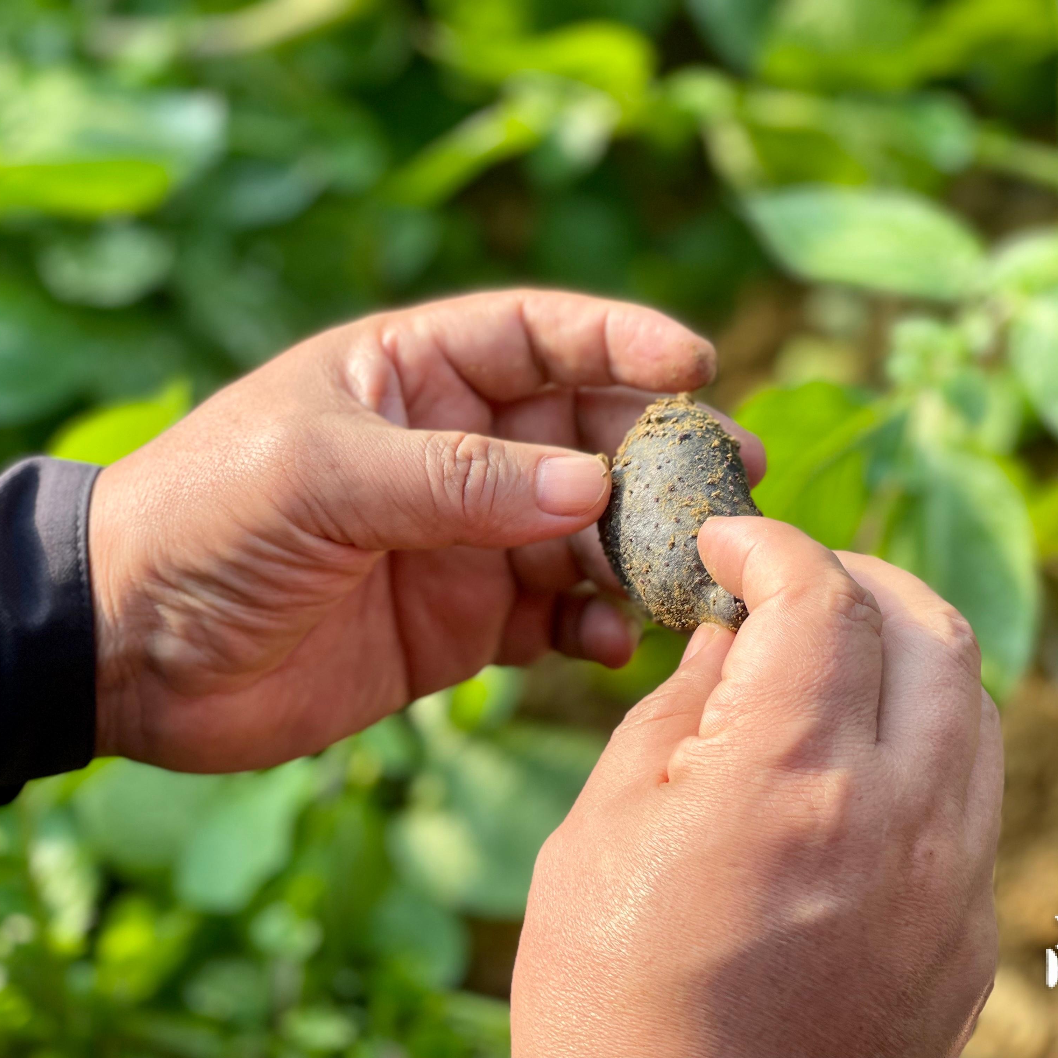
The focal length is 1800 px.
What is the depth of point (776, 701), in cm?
35.4
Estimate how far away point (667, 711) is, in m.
0.38
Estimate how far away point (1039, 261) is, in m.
0.51
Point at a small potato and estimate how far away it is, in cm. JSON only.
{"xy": [674, 512], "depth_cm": 39.9}
